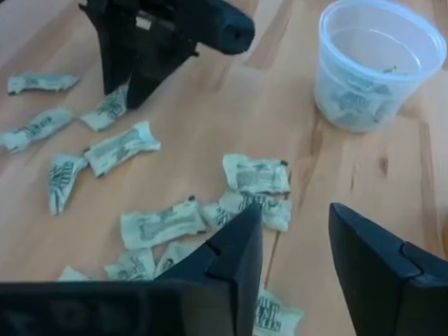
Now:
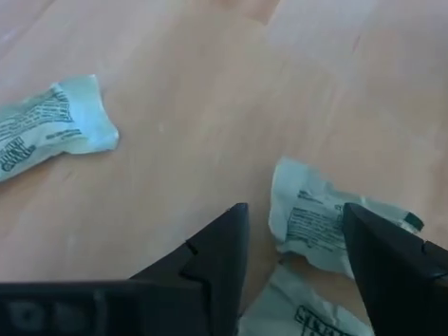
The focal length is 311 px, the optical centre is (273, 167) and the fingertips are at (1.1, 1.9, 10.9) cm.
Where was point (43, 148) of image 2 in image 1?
[132, 149]
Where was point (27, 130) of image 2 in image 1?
[126, 143]
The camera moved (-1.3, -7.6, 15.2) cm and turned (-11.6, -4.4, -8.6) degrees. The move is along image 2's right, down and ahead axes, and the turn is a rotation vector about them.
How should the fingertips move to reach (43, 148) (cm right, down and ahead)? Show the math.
Match in image 1: (132, 149)
Lens distortion: small
Corrected for the turn = (132, 149) rotated by (11.6, 4.4, 8.6) degrees = (164, 66)
Shift in x = 164 − 43 = 121 px
Pixels from centre = 164 − 273 = -109 px
Depth = (focal length × move right − pixels from centre × move ahead) ÷ shift = (311 × (-1.3) − (-109) × 15.2) ÷ 121 = (-404.3 − (-1656.8)) ÷ 121 = 1252.5 ÷ 121 = 10.4 cm
Right of the camera = (x − centre x) × depth ÷ focal length = (43 − 273) × 10.4 ÷ 311 = -7.7 cm
Down from the camera = (y − centre y) × depth ÷ focal length = (148 − 167) × 10.4 ÷ 311 = -0.6 cm
From the fingertips = (right, down, depth) − fingertips = (-7.7, -0.6, 10.4) − (1.1, 1.9, 10.9) = (-8.8, -2.5, -0.5) cm
Between the fingers? no
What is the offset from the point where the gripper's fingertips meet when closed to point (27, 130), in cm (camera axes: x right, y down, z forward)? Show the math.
Match in image 1: (126, 143)
Lens distortion: small
Corrected for the turn = (126, 143) rotated by (11.6, 4.4, 8.6) degrees = (159, 59)
Shift in x = 159 − 27 = 132 px
Pixels from centre = 159 − 273 = -114 px
Depth = (focal length × move right − pixels from centre × move ahead) ÷ shift = (311 × (-1.3) − (-114) × 15.2) ÷ 132 = (-404.3 − (-1732.8)) ÷ 132 = 1328.5 ÷ 132 = 10.1 cm
Right of the camera = (x − centre x) × depth ÷ focal length = (27 − 273) × 10.1 ÷ 311 = -8.0 cm
Down from the camera = (y − centre y) × depth ÷ focal length = (130 − 167) × 10.1 ÷ 311 = -1.2 cm
From the fingertips = (right, down, depth) − fingertips = (-8.0, -1.2, 10.1) − (1.1, 1.9, 10.9) = (-9.1, -3.1, -0.8) cm
Between the fingers? no
